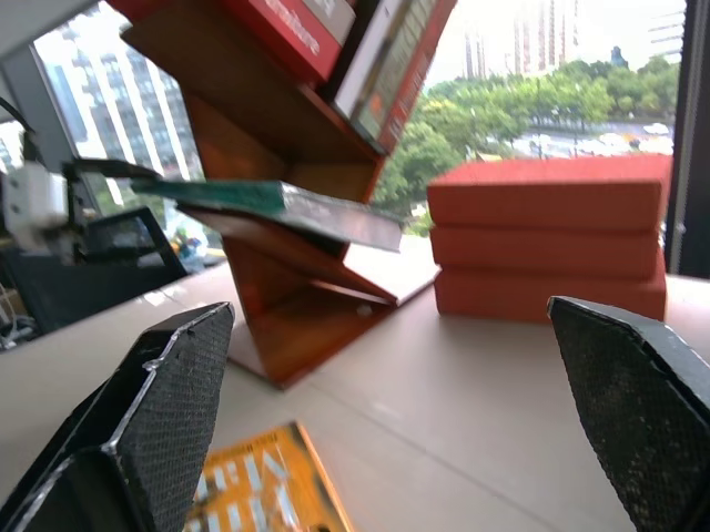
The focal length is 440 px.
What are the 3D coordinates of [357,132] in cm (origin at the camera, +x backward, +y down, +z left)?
(-42.2, -12.9, -0.8)

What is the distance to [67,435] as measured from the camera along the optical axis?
5.8cm

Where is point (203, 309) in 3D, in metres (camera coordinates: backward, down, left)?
(-0.092, 0.009, 0.031)

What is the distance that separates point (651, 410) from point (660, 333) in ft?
0.044

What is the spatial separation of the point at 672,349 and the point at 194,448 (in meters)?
0.081

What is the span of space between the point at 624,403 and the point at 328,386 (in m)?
0.363

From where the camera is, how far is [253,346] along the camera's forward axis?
0.500 meters

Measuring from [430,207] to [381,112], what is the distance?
125mm

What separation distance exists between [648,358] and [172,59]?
0.432m

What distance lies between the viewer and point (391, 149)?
0.450m

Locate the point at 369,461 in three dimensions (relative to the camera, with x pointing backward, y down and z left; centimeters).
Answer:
(-31.8, 14.3, -1.5)

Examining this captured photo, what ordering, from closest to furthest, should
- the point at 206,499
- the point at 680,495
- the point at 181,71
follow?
1. the point at 680,495
2. the point at 206,499
3. the point at 181,71

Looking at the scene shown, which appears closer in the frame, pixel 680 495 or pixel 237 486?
pixel 680 495

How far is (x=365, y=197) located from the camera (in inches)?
18.20

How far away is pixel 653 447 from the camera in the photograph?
0.066 m

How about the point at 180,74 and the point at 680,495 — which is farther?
the point at 180,74

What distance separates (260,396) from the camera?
424 mm

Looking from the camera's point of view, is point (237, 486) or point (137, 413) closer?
point (137, 413)

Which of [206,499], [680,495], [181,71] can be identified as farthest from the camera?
[181,71]

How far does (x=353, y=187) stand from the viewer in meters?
0.477

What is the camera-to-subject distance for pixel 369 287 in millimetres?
521

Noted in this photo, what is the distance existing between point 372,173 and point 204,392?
0.402 m

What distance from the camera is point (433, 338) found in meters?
0.458
